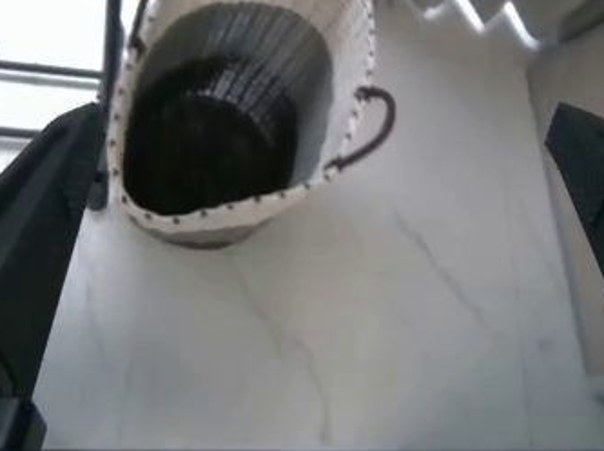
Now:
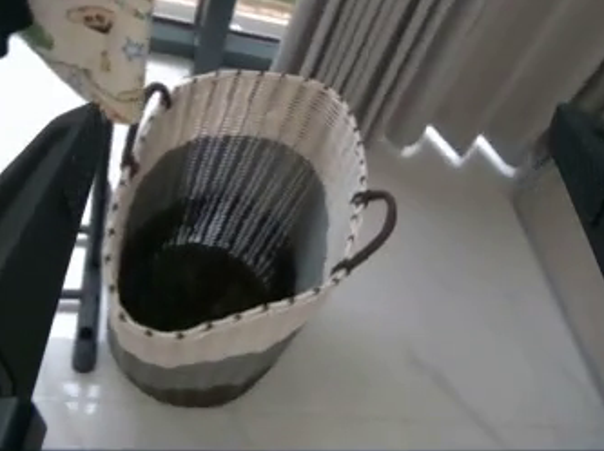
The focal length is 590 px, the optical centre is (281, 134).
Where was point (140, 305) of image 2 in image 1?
[149, 154]
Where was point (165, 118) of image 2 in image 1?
out of view
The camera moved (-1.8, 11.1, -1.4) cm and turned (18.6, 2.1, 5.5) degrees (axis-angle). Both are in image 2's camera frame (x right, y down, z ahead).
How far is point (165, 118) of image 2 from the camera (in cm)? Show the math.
Same point in image 1: out of view, so can't triangulate
Depth by eye ≈ 88.0 cm
